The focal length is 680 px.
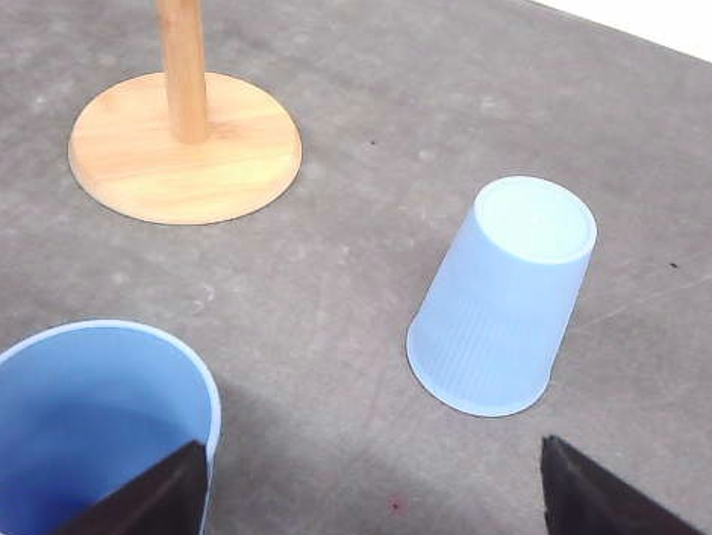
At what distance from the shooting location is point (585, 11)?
0.66 metres

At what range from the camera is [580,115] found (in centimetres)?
55.4

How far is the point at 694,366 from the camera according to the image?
39.6cm

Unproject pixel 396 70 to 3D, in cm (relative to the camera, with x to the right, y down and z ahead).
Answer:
(3.3, -16.1, 56.9)

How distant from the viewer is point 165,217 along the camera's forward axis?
0.42 meters

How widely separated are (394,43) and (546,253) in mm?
358

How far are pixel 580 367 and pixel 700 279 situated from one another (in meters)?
0.12

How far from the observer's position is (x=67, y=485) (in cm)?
28.4

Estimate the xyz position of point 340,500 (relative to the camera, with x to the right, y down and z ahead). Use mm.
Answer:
(-8, 110, 320)

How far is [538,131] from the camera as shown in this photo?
1.756ft

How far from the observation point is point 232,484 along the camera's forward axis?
32.0 centimetres

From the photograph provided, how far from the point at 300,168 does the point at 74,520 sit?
1.295 feet

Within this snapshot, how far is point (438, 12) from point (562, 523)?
23.46 inches

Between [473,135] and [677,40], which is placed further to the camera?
[677,40]

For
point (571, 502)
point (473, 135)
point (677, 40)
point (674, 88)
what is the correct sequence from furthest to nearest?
point (677, 40) → point (674, 88) → point (473, 135) → point (571, 502)

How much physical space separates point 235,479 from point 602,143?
0.38m

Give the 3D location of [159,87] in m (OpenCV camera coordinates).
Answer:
(-0.137, -0.126, 0.492)

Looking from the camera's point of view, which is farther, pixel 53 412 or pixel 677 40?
pixel 677 40

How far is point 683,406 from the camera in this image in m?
0.38

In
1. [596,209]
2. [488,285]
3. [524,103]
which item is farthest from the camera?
[524,103]

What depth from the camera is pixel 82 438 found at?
0.912 feet

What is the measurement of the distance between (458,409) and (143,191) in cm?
23.2

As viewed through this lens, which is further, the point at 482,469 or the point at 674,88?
the point at 674,88
